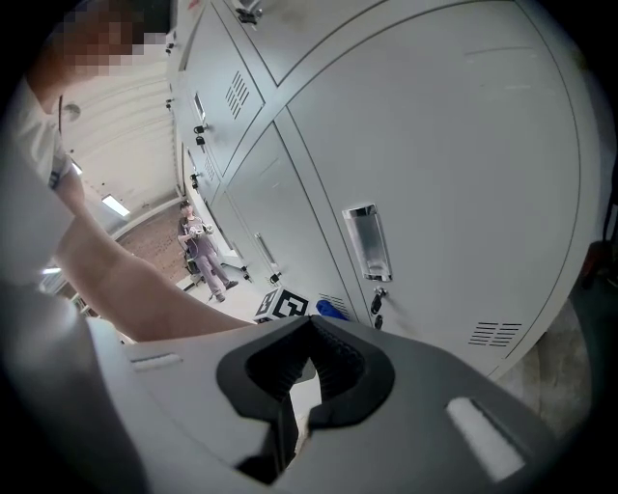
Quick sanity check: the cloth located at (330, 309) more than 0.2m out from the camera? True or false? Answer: True
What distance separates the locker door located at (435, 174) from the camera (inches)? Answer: 3.7in
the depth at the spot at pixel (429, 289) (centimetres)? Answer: 15.0cm
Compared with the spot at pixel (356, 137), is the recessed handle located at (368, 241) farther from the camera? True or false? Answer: True
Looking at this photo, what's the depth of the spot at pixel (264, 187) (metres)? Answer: 0.249m
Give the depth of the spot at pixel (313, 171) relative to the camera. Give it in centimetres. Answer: 17.0cm
